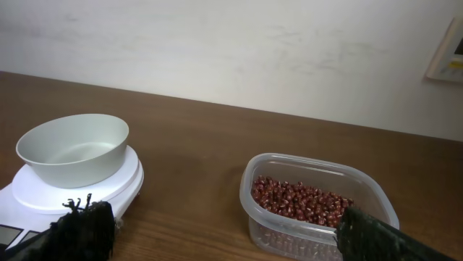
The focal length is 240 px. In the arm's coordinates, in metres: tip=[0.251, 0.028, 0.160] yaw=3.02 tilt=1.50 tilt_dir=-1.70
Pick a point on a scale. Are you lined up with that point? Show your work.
Scale: at (32, 200)
Spot straight below the gripper: below the image
Gap right in the image ≈ -0.213 m
Gap up in the image ≈ 0.124 m
Image right, in the arm's axes = (cos(yaw), sin(yaw)) = (cos(3.02), sin(3.02)) = (-0.993, 0.121)
Image up, in the arm's axes = (-sin(yaw), cos(yaw)) = (-0.121, -0.993)
Move = gap right * image right + gap up * image up = -0.213 * (-0.993, 0.121) + 0.124 * (-0.121, -0.993) = (0.197, -0.149) m
New position = tip + move = (0.251, 0.028) + (0.197, -0.149) = (0.448, -0.121) m
Length of the move = sqrt(0.197^2 + (-0.149)^2) = 0.247 m
Lined up (within 0.02 m)? 0.247 >= 0.02, so no
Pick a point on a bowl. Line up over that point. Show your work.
Bowl: at (71, 148)
Spot straight below the gripper: below the image
Gap right in the image ≈ -0.217 m
Gap up in the image ≈ 0.209 m
Image right, in the arm's axes = (cos(yaw), sin(yaw)) = (cos(3.02), sin(3.02)) = (-0.993, 0.121)
Image up, in the arm's axes = (-sin(yaw), cos(yaw)) = (-0.121, -0.993)
Move = gap right * image right + gap up * image up = -0.217 * (-0.993, 0.121) + 0.209 * (-0.121, -0.993) = (0.190, -0.234) m
New position = tip + move = (0.251, 0.028) + (0.190, -0.234) = (0.441, -0.206) m
Length of the move = sqrt(0.190^2 + (-0.234)^2) = 0.301 m
Lined up to begin with (within 0.02 m)? 0.301 >= 0.02, so no
